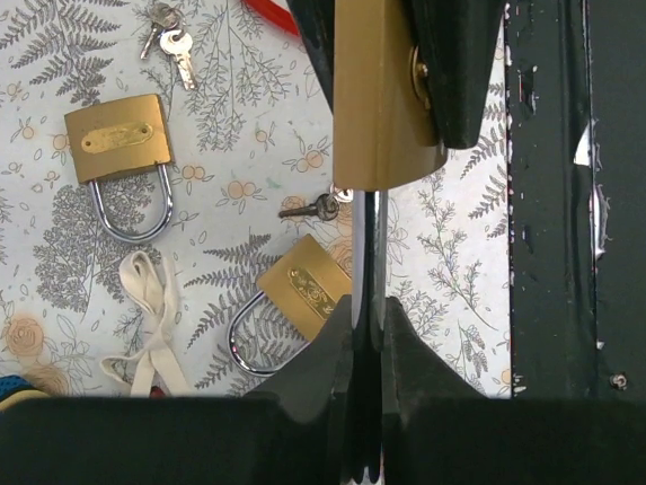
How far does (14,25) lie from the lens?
377 mm

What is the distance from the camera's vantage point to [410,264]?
344 millimetres

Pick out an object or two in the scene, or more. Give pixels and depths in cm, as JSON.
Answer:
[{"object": "single key", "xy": [319, 206], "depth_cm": 35.0}, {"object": "cream drawstring", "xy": [160, 332], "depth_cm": 32.9}]

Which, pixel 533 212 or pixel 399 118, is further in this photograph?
pixel 533 212

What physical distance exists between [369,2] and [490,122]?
297 millimetres

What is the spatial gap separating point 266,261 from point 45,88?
0.204 m

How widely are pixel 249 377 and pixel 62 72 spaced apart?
0.850 ft

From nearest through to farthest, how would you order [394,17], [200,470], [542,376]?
1. [200,470]
2. [394,17]
3. [542,376]

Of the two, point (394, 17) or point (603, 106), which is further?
point (603, 106)

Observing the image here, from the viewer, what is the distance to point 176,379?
13.82 inches

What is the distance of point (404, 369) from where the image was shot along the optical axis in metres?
0.087

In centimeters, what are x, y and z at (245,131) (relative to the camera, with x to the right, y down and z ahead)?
(-5.5, -8.0, 35.9)

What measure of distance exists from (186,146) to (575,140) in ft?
0.928

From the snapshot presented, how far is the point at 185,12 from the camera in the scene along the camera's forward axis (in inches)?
14.40

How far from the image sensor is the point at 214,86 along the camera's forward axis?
362 millimetres

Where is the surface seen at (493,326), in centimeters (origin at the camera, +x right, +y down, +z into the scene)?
(12.3, 6.0, 33.7)

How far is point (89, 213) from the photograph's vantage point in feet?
1.203

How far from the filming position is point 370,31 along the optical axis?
0.244ft
